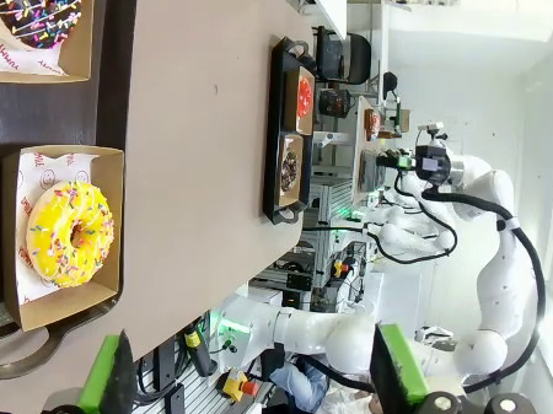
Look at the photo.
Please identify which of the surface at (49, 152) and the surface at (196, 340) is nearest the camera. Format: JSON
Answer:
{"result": "surface at (49, 152)"}
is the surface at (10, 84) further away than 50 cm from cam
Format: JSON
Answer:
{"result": false}
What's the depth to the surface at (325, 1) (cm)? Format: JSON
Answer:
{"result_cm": 132.6}
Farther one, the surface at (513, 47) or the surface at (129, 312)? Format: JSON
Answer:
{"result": "surface at (513, 47)"}
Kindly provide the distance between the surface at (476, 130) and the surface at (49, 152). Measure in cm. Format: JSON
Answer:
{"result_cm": 470.1}
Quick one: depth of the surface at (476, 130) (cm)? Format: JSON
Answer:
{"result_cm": 435.8}
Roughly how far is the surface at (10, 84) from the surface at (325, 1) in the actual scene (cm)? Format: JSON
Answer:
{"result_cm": 122.8}
